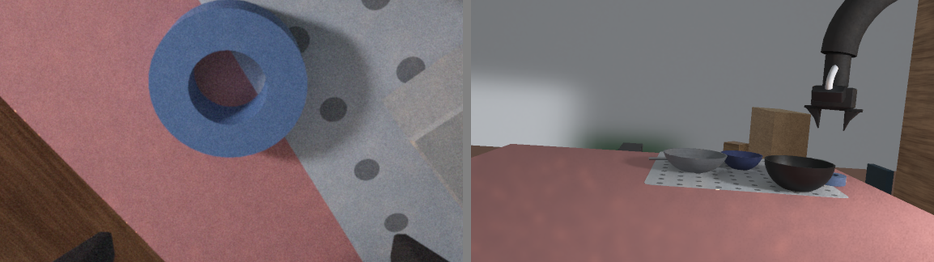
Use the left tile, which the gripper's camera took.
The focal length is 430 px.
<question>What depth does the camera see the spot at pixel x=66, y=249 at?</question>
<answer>504 mm.</answer>
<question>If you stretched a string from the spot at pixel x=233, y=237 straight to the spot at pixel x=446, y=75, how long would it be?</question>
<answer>131 mm.</answer>
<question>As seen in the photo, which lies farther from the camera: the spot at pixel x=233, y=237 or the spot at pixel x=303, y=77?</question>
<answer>The spot at pixel x=233, y=237.</answer>
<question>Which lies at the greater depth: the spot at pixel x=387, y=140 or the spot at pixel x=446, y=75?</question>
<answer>The spot at pixel x=387, y=140.</answer>
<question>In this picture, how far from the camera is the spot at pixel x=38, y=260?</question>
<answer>465 mm.</answer>
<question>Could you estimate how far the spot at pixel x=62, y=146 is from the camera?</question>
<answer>211 mm.</answer>
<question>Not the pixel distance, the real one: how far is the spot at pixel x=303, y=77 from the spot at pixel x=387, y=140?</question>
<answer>61 mm.</answer>
